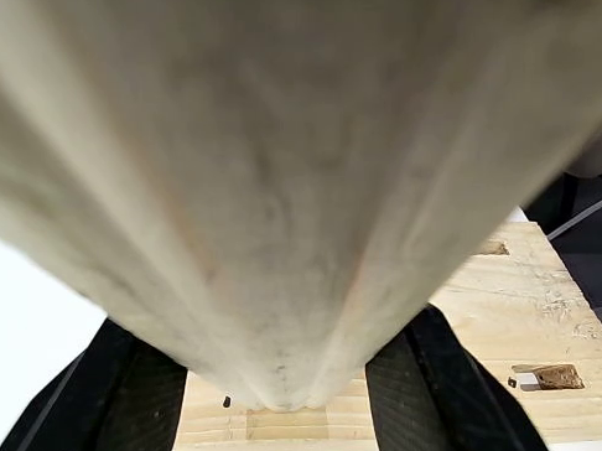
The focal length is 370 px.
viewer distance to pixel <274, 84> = 32 mm.
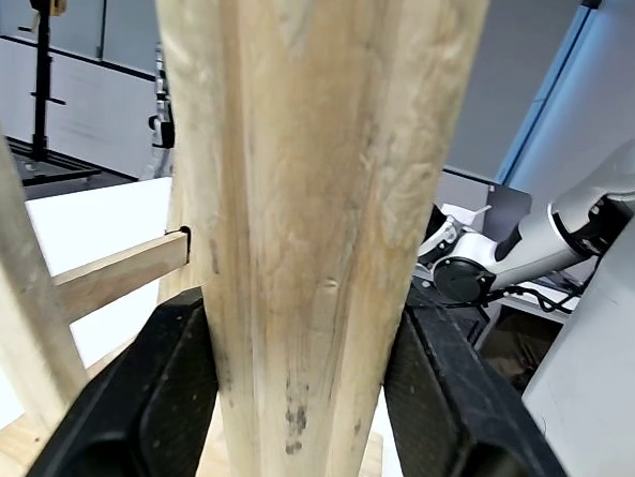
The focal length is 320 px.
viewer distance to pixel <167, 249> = 224 mm.
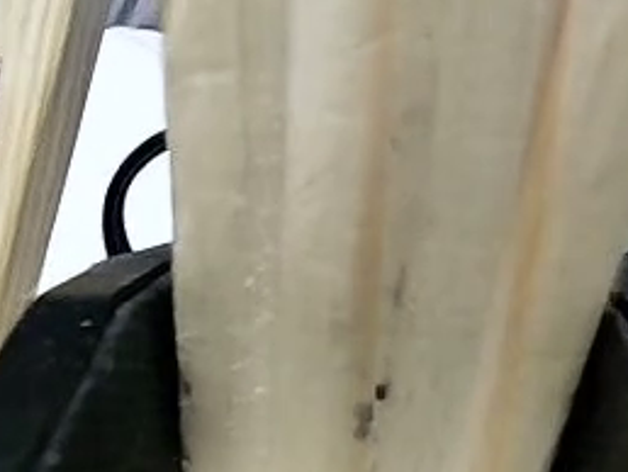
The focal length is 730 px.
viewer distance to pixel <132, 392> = 71 mm.
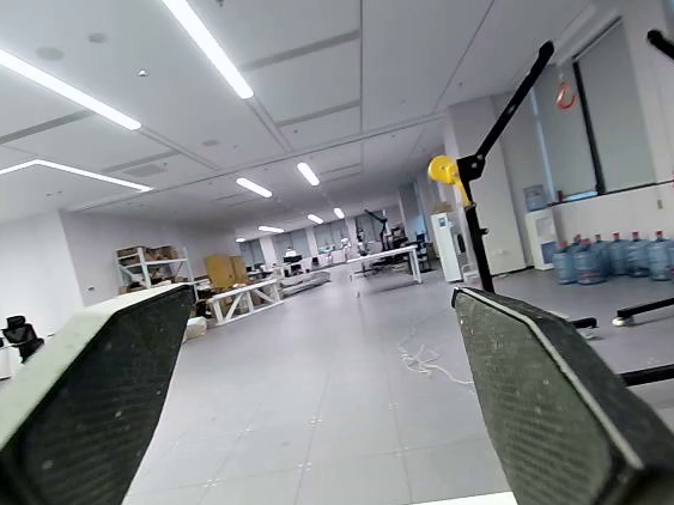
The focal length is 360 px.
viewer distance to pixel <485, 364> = 81 mm.
